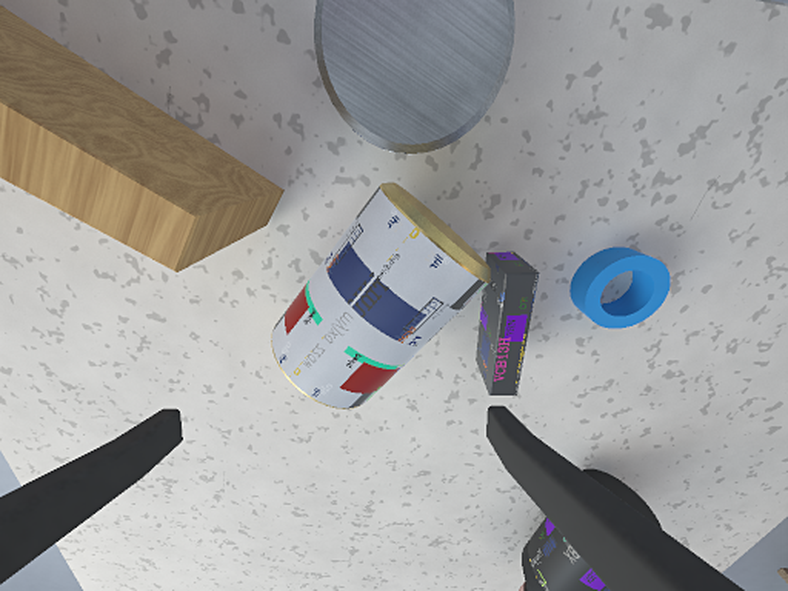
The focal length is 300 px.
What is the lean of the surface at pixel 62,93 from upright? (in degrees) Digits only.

0

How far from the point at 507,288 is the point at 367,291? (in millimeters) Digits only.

81

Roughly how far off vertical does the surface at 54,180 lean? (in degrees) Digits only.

90

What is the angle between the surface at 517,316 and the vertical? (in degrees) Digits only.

90

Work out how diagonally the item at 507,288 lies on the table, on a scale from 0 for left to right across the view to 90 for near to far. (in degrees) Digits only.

88

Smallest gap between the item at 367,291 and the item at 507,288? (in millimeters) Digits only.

9

